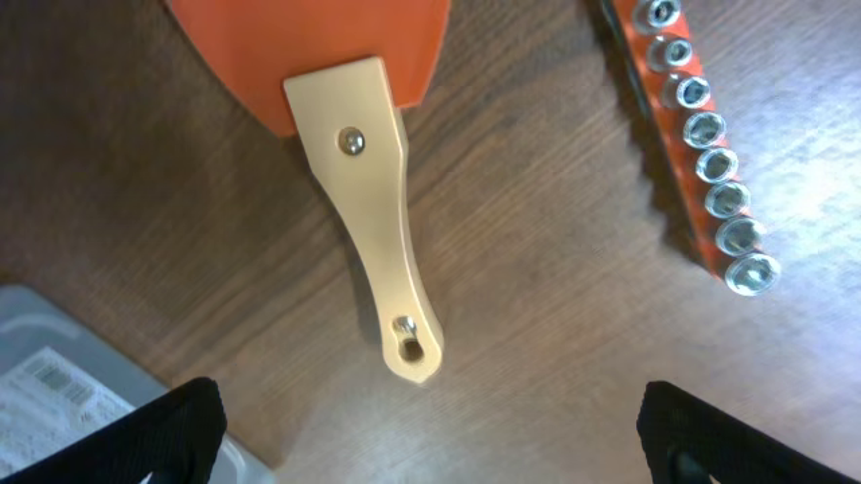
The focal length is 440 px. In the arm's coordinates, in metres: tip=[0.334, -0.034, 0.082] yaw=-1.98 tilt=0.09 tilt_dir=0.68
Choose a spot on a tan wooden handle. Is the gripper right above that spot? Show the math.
Tan wooden handle: pixel (371, 200)
Going straight down, the gripper lands at: (445, 242)
Offset right in the image ≈ -0.026 m
Offset up in the image ≈ 0.022 m
Image right, in the arm's axes = (cos(yaw), sin(yaw)) = (cos(-1.98), sin(-1.98)) = (-0.398, -0.917)
Image up, in the arm's axes = (-sin(yaw), cos(yaw)) = (0.917, -0.398)
Move = offset right · image right + offset up · image up = -0.026 · (-0.398, -0.917) + 0.022 · (0.917, -0.398) = (0.031, 0.015) m
New position = tip + move = (0.334, -0.034) + (0.031, 0.015) = (0.365, -0.019) m
Distance to move = √(0.031² + 0.015²) = 0.034 m
Lined up (within 0.02 m)? 0.034 ≥ 0.02, so no
